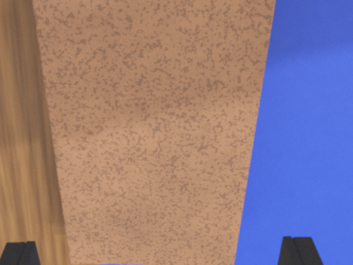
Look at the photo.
The box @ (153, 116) is how far from the camera?
A: 9.8 centimeters
B: 20.8 centimeters
B
how much do we shift the wrist sideways to center the fingers on the box
left by 0.2 centimeters
